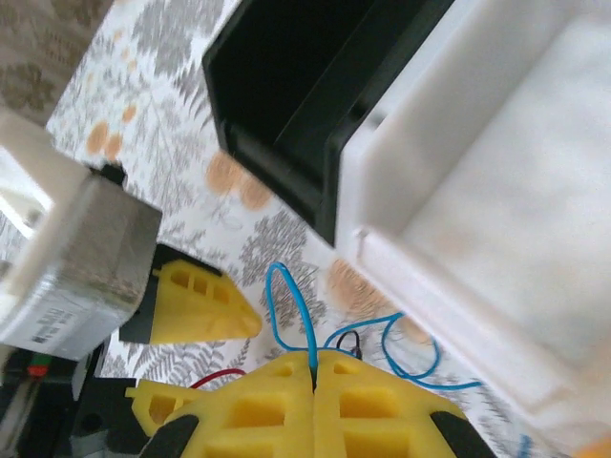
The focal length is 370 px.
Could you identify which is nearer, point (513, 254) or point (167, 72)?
point (513, 254)

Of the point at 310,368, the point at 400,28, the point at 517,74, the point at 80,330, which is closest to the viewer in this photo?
the point at 310,368

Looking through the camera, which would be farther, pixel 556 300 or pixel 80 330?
pixel 556 300

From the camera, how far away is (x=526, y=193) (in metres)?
0.18

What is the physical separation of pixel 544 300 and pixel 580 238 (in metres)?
0.03

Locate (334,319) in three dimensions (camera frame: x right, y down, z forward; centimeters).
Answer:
(1.5, 5.2, 21.6)

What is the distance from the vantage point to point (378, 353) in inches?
7.82

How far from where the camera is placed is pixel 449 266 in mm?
191

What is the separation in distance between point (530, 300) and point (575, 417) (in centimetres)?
6.2

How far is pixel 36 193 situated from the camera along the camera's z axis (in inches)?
4.05

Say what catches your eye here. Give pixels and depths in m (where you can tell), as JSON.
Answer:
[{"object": "white tray", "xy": [496, 191], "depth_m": 0.186}, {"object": "blue cable", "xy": [305, 312]}]

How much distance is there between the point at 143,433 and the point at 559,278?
0.594 feet

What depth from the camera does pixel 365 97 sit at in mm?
147

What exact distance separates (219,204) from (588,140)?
233 millimetres

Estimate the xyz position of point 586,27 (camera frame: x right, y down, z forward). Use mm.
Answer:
(139, -100, 184)

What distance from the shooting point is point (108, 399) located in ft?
0.44

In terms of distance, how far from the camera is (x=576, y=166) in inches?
6.75

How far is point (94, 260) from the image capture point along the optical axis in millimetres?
99
